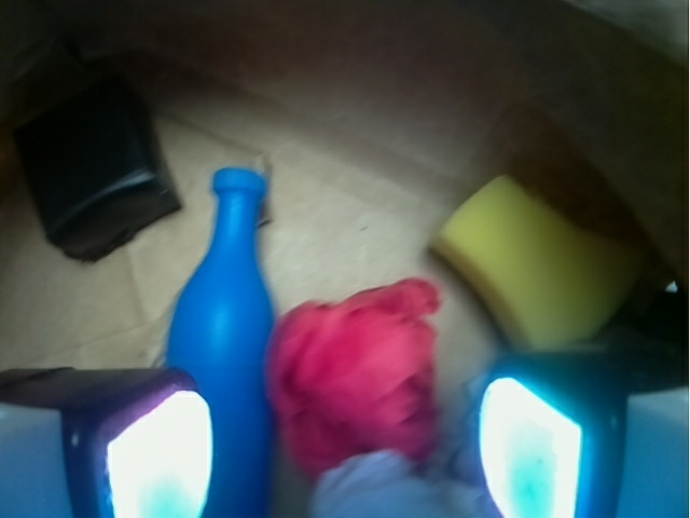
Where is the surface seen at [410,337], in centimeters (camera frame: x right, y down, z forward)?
(1.8, 1.6, 7.9)

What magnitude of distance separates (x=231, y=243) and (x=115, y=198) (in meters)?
0.040

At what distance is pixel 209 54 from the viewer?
0.127m

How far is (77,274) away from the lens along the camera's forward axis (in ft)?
0.407

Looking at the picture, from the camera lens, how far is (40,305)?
12.1 cm

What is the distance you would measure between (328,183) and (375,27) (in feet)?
0.173

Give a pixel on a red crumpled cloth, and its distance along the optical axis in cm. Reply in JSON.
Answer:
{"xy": [357, 368], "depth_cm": 7.9}

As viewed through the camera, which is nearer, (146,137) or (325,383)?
(325,383)

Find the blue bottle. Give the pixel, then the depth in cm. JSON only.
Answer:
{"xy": [223, 335], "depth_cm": 9.5}

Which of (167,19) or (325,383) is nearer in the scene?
(325,383)

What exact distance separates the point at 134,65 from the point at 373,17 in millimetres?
92

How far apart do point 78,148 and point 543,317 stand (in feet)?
0.501

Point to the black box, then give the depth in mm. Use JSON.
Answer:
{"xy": [95, 162], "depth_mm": 109}

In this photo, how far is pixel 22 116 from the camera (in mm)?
121

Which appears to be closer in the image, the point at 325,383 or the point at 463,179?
the point at 325,383

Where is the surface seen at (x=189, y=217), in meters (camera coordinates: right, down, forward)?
(-0.051, -0.017, 0.130)

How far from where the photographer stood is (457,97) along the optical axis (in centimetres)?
11.1

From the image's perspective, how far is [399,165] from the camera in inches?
5.13

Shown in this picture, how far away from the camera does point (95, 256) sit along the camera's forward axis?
0.123 m

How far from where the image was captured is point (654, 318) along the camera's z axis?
0.359 ft
